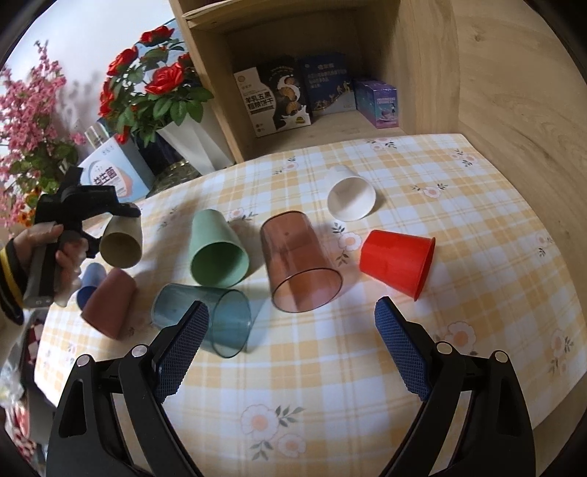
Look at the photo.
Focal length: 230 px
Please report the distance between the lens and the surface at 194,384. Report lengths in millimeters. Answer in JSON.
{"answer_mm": 201}
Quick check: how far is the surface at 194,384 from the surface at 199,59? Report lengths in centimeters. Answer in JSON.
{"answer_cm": 50.9}
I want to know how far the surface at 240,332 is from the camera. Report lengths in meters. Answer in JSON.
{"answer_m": 0.222}
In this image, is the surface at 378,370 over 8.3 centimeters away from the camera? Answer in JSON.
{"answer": true}
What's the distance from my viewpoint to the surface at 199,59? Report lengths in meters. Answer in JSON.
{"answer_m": 0.291}
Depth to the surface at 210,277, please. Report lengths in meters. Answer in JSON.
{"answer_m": 0.270}
